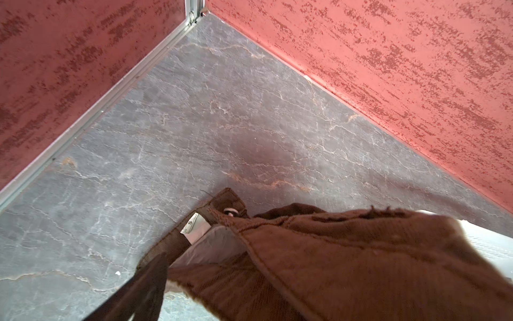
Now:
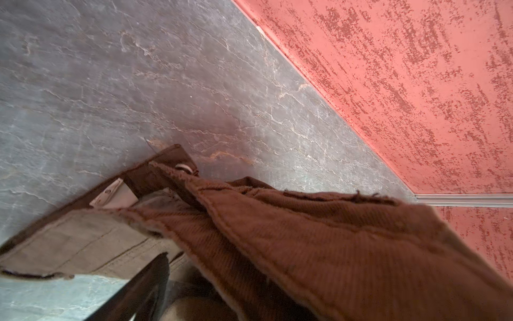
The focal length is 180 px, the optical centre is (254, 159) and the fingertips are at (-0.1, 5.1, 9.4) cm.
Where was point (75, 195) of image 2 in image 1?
[183, 213]
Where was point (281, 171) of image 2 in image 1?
[337, 198]
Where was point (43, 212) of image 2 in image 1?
[166, 223]
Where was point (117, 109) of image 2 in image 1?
[207, 152]
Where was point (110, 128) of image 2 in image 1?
[203, 165]
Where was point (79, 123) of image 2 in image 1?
[186, 164]
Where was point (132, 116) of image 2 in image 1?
[216, 156]
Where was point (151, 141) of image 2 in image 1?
[228, 174]
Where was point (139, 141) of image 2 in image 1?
[221, 174]
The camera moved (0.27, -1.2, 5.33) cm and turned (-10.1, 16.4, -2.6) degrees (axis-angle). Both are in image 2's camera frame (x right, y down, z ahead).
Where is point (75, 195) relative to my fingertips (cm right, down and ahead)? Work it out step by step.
Same point in image 1: (183, 213)
Lens distortion: small
Corrected for the turn = (183, 213) rotated by (10.1, -16.4, 2.6) degrees = (116, 181)
Shift in x = 116 - 75 = 41 px
Pixels from centre = 116 - 254 = -138 px
Depth = (focal length × move right - pixels from centre × move ahead) / shift = (180 × 0.27 - (-138) × 5.33) / 41 = (48.6 - (-735.54)) / 41 = 784.14 / 41 = 19.1 cm
Right of the camera ≈ -19.0 cm
Down from the camera ≈ 3.6 cm
Offset = (right, down, depth) - fingertips = (-19.0, 3.6, 19.1) - (-0.1, 5.1, 9.4) = (-18.9, -1.5, 9.7) cm
Is that point where the fingertips would close? no
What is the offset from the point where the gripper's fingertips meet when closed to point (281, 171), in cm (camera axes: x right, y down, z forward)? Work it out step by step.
Same point in image 1: (337, 198)
Lens distortion: small
Corrected for the turn = (337, 198) rotated by (10.1, -16.4, 2.6) degrees = (278, 166)
Shift in y = 166 - 171 = -5 px, too small to triangulate
Depth ≈ 35.5 cm
Right of the camera ≈ 5.2 cm
Down from the camera ≈ 2.2 cm
Offset = (right, down, depth) - fingertips = (5.2, 2.2, 35.5) - (-0.1, 5.1, 9.4) = (5.3, -2.9, 26.1) cm
Is that point where the fingertips would close? no
